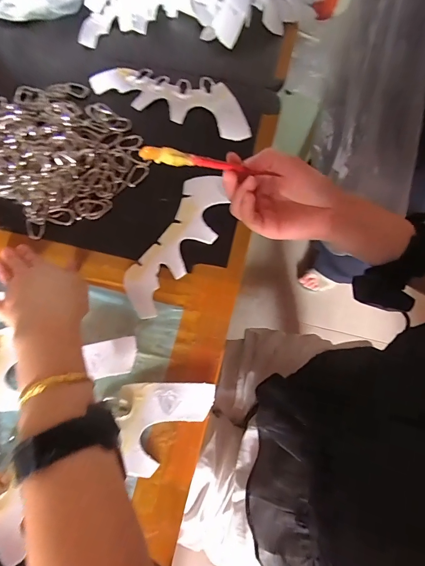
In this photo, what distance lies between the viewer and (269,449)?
1.325 feet

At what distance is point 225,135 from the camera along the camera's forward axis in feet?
1.45

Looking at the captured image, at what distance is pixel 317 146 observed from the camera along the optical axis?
604 mm

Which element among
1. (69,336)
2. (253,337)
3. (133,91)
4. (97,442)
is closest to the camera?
(97,442)

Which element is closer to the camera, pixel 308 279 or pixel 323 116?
pixel 323 116

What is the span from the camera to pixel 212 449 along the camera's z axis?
0.44 metres

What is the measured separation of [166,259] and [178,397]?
15.6cm

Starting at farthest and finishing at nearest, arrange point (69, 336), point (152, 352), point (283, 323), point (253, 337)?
point (283, 323) > point (253, 337) > point (152, 352) > point (69, 336)

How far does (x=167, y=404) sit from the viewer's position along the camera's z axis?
332mm

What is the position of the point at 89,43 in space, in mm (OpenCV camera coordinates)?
(-181, -350, 491)

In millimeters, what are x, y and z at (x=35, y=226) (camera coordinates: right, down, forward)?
(-215, -67, 398)

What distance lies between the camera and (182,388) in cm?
33.6

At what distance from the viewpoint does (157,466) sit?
31.9cm

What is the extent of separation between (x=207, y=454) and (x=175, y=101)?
0.48m

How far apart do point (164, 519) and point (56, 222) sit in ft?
1.14

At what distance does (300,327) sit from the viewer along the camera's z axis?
1119 mm

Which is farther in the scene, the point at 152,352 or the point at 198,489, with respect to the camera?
the point at 198,489

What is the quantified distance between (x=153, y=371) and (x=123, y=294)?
0.309 feet

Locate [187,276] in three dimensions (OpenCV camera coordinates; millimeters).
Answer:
(-29, -7, 382)

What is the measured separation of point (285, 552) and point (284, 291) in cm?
82.9

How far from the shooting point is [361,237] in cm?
33.9

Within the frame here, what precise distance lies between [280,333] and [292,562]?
0.32 metres

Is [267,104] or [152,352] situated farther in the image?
[267,104]
